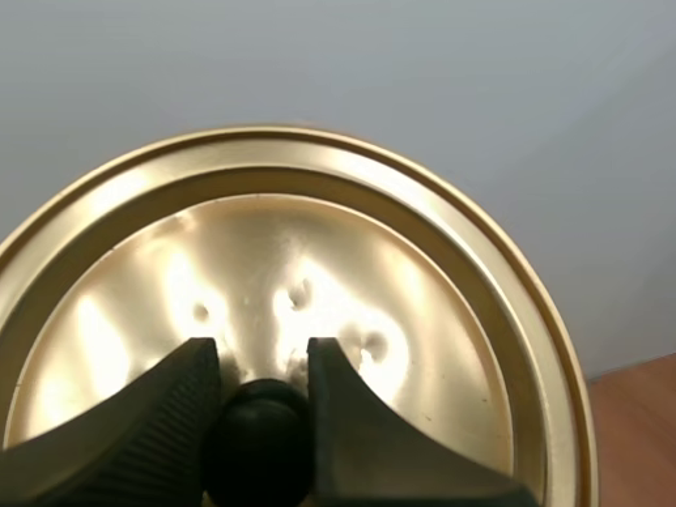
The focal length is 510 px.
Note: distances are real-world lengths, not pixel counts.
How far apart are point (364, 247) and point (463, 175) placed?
287 mm

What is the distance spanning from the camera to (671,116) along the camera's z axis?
473 mm

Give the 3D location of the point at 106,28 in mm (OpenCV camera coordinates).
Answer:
(-122, -119, 257)

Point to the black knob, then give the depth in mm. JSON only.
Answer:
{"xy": [259, 448], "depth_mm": 113}

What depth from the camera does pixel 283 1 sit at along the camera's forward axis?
287mm

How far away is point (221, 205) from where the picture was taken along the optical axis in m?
0.148

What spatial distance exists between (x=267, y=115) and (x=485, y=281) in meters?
0.221

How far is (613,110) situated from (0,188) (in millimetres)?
468

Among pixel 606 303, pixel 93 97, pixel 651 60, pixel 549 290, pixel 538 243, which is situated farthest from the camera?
pixel 606 303

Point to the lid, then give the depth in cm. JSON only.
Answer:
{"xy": [413, 286], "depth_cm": 14.8}

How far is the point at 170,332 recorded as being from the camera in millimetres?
138

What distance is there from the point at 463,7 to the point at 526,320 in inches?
10.68

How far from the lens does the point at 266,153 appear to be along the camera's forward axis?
144 mm

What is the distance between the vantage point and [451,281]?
0.487 ft

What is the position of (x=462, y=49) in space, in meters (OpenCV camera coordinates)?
(0.086, -0.143, 0.351)

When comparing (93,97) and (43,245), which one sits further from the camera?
(93,97)

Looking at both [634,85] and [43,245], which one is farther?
[634,85]

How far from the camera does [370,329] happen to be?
0.474ft

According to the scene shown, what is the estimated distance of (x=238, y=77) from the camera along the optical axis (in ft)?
0.986
